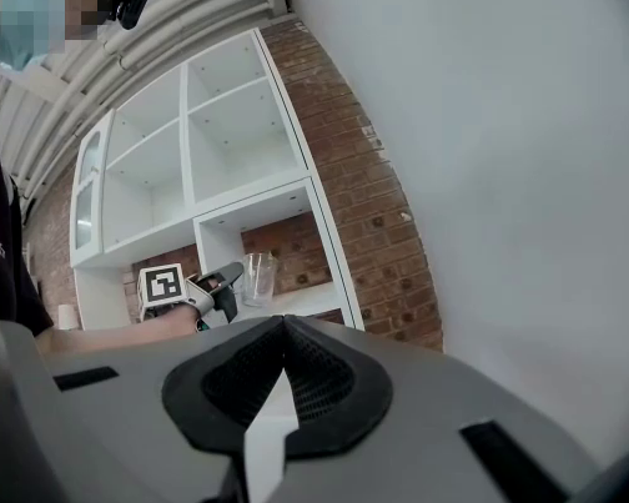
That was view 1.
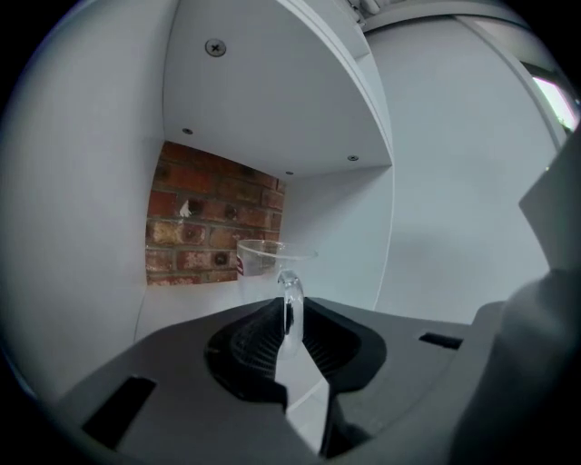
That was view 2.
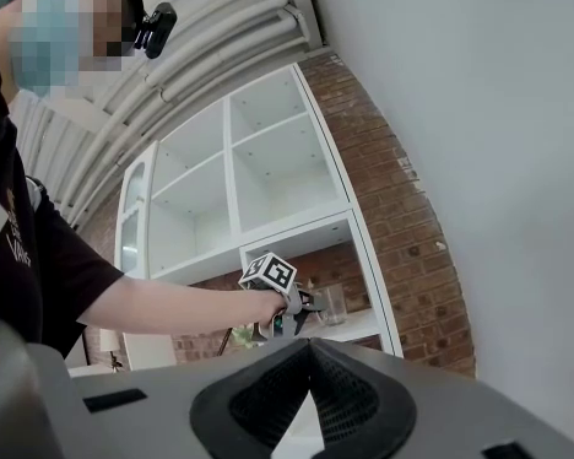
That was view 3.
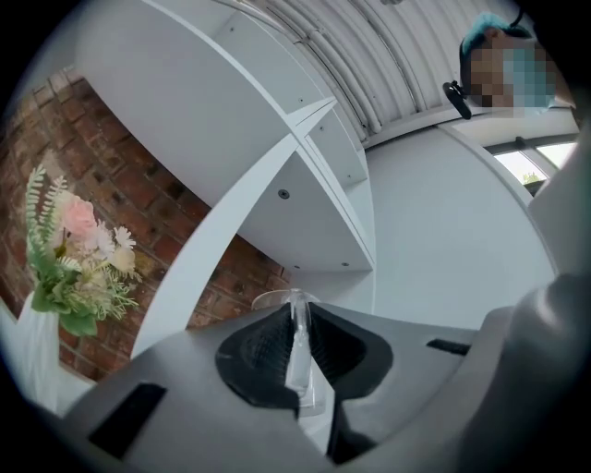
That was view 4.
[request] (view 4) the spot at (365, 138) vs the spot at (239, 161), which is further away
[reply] The spot at (365, 138)
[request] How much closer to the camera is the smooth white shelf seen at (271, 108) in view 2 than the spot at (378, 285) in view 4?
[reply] 43.7 cm
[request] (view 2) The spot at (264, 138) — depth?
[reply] About 15.6 cm
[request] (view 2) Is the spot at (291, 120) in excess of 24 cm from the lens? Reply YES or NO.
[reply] NO
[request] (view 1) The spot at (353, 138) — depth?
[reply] About 66.9 cm
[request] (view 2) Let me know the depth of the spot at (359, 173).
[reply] About 19.5 cm
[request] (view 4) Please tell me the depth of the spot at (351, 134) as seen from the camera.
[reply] About 57.1 cm
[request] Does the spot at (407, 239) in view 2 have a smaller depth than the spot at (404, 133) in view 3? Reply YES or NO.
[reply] YES
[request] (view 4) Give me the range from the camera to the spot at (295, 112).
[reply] About 13.4 cm
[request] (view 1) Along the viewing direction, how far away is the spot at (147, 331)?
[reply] About 19.7 cm
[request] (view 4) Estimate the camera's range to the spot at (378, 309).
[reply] About 48.1 cm
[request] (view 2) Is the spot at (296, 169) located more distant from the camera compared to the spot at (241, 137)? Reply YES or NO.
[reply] YES
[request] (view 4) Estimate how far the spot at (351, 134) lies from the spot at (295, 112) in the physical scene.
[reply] About 62.1 cm
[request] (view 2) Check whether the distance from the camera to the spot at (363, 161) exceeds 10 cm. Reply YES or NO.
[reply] YES
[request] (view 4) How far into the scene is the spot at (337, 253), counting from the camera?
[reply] About 24.6 cm
